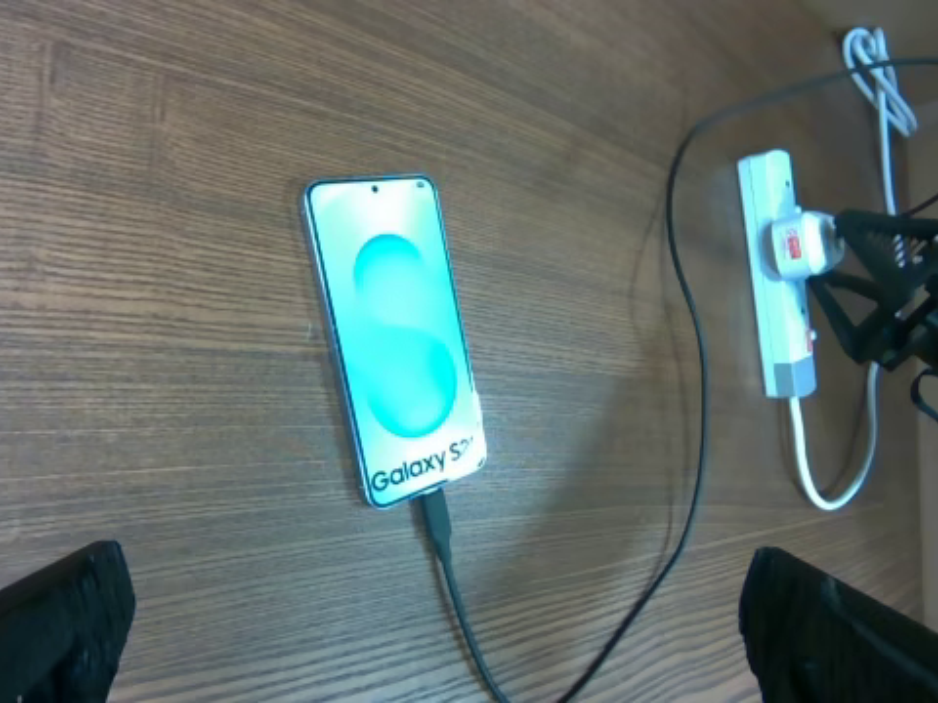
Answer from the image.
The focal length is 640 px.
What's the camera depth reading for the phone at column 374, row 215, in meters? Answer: 0.283 meters
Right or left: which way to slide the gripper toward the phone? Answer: left
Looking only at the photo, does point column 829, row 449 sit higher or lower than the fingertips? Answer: higher
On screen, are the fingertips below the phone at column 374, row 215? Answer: yes
